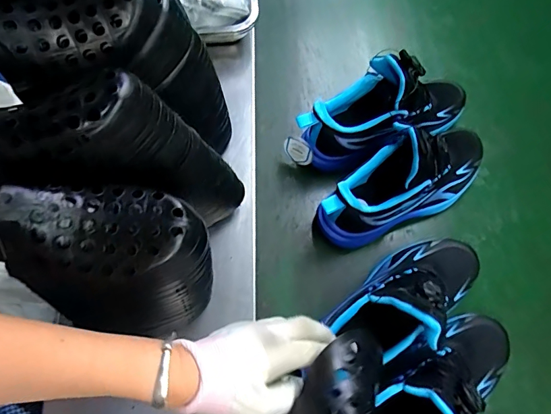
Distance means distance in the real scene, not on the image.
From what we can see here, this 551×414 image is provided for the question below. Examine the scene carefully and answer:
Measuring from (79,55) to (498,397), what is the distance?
582 millimetres

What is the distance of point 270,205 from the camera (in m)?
0.575

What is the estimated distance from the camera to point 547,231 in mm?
567

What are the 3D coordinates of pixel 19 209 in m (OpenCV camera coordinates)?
(-0.187, 0.001, 0.295)

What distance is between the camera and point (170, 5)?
1.258 feet

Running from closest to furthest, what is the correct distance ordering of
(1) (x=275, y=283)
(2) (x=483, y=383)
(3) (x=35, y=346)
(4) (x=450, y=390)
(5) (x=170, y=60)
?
(3) (x=35, y=346)
(4) (x=450, y=390)
(5) (x=170, y=60)
(2) (x=483, y=383)
(1) (x=275, y=283)

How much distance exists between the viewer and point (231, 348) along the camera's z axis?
12.85 inches

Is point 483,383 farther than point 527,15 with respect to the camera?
No

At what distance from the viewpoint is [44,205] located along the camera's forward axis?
0.299m

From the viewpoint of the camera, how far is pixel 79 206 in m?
0.316

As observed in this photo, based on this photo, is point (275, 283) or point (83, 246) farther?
point (275, 283)

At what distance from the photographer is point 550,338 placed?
516 mm

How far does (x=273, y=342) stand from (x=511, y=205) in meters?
0.439

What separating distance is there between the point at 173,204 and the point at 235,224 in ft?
0.723

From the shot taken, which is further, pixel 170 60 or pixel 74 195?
pixel 170 60

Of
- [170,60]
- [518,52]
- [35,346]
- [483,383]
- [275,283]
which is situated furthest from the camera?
[518,52]

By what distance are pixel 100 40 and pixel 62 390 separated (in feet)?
0.956

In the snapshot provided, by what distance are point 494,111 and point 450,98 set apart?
117 mm

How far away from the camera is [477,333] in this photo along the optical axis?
0.465m

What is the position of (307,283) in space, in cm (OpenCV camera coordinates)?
(4.5, 10.5, 55.6)

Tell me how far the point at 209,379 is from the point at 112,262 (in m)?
0.116

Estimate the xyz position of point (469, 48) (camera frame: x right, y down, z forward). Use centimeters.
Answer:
(33.8, -27.4, 70.2)

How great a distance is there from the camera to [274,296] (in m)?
0.549
